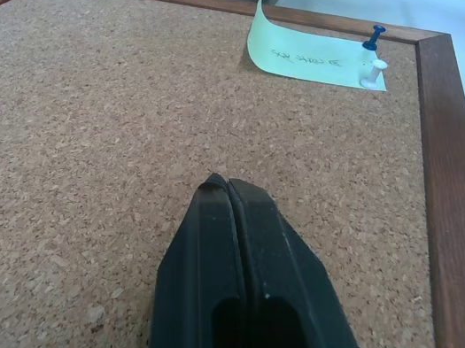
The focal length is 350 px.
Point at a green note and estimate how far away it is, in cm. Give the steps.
Pixel: (284, 51)
Opposite edges: (250, 30), (362, 77)
Span in pixels = sqrt((362 - 250)**2 + (77 - 30)**2) = 121 px
Actual span ~ 6.4 cm
Distance = focal length * actual span / span in pixels = 350 * 6.4 / 121 = 18.5 cm
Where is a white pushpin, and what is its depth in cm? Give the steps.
Pixel: (379, 65)
Opposite edges: (365, 88), (381, 60)
Span in pixels = sqrt((381 - 365)**2 + (88 - 60)**2) = 32 px
Actual span ~ 1.4 cm
Distance = focal length * actual span / span in pixels = 350 * 1.4 / 32 = 15.3 cm
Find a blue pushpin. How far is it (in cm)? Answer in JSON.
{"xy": [369, 44], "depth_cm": 18.9}
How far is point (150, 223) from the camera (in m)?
0.10
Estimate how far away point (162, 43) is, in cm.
19.1
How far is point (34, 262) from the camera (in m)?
0.10
